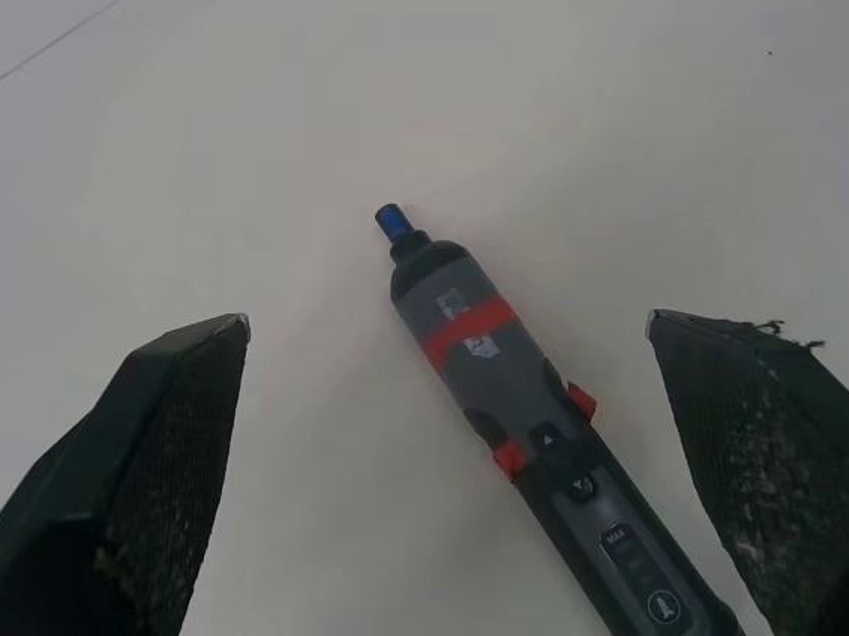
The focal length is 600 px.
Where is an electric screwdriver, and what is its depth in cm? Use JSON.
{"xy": [644, 587], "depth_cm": 15.9}
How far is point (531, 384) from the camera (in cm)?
18.3
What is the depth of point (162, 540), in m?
0.066
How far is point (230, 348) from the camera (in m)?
0.094
